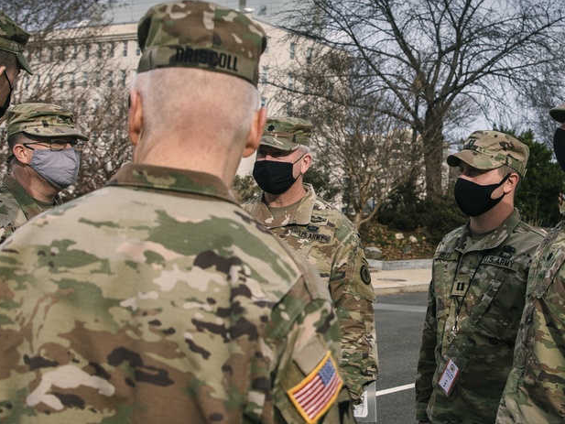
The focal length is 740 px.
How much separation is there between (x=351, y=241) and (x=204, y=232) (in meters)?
2.85

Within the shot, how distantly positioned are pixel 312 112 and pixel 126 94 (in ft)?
29.0

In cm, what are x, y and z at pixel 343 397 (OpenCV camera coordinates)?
(13, 39, 154)

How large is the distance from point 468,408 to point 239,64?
2642 mm

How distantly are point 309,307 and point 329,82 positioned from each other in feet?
79.0

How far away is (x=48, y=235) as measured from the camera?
149 cm

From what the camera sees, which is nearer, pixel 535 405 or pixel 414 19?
pixel 535 405

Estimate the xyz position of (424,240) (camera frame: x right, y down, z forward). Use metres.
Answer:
(4.87, 0.98, 25.57)

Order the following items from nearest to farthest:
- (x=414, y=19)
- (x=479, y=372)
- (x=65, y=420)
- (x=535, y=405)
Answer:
(x=65, y=420) → (x=535, y=405) → (x=479, y=372) → (x=414, y=19)

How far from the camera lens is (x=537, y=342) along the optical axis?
2874mm

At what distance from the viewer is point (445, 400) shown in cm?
375

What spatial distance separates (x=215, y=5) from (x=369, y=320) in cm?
280

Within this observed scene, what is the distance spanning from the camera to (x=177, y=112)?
1.56m

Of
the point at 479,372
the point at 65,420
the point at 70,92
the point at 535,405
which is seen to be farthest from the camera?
the point at 70,92

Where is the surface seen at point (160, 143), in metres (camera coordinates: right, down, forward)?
(-0.26, -0.15, 1.58)

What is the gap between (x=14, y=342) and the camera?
4.78 feet

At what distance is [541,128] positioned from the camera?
34.2 m

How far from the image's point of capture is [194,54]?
1.56 metres

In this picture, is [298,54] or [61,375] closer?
[61,375]

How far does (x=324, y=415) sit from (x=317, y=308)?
0.70 ft

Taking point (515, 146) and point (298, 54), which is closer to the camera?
point (515, 146)

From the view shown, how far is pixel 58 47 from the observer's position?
16.2 meters

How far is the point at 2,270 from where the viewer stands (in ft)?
4.82
